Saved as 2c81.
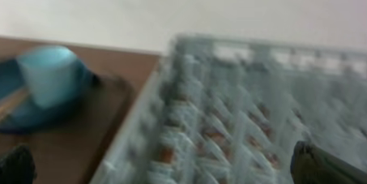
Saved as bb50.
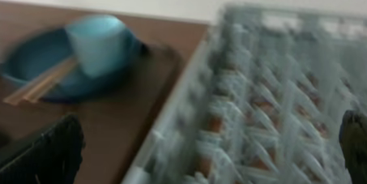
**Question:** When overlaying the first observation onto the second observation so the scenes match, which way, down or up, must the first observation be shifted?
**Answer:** Up.

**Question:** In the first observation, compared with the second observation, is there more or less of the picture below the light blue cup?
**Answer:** Less.

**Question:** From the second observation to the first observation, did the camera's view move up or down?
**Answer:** Up.

